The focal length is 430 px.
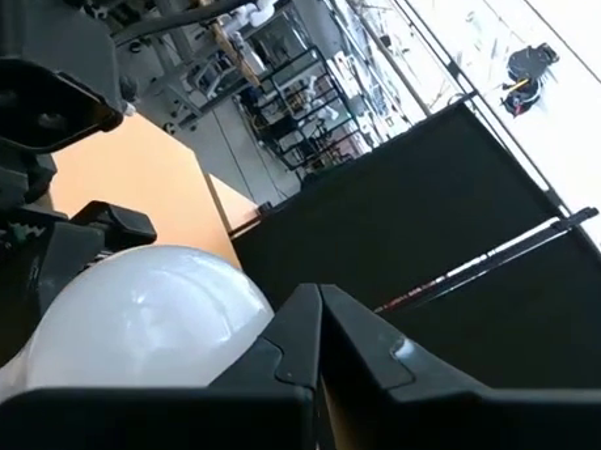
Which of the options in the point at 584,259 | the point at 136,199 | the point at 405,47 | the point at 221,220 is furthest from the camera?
the point at 405,47

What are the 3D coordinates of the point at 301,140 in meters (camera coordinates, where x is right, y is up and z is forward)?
(0.004, 1.010, 5.096)

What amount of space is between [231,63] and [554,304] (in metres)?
3.107

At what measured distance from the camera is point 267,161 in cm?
522.2

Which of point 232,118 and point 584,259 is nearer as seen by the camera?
point 584,259

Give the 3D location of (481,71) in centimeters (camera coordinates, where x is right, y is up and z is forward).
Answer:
(163.7, 140.3, 395.8)

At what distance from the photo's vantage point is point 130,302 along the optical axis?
0.322 feet

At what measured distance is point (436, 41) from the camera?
4.324 metres

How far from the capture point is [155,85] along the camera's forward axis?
10.911 feet

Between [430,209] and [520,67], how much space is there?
3112 millimetres

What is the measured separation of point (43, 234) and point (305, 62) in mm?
5121

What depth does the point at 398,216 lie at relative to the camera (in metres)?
1.314

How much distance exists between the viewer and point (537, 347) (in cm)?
109.1

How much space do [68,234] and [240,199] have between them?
5.706ft

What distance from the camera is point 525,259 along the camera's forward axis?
3.815 feet

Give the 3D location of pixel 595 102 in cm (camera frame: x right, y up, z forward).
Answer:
(228.2, 95.3, 342.1)

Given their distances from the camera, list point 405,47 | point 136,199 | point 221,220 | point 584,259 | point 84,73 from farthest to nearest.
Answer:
point 405,47 > point 221,220 > point 584,259 > point 136,199 > point 84,73

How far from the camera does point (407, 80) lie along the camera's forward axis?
4.624 metres

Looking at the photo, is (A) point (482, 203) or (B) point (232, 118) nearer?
(A) point (482, 203)

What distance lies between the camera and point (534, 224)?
1179 mm

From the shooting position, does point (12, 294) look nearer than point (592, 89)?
Yes

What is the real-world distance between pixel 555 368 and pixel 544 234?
339 millimetres

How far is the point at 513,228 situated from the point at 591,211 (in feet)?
0.622
